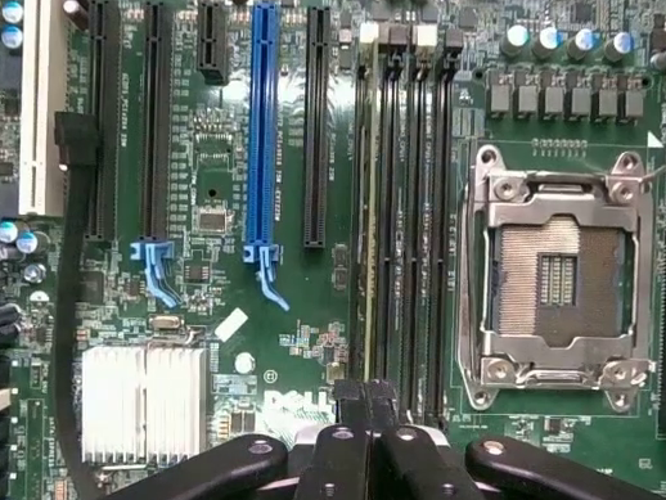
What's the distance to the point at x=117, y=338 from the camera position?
19.8 cm
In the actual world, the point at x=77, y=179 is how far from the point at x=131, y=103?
3.8 cm
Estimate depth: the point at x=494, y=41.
19.7 cm
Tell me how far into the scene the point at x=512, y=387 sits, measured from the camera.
19.6 cm
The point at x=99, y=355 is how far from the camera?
18.6 cm
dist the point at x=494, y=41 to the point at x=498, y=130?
3.5 cm
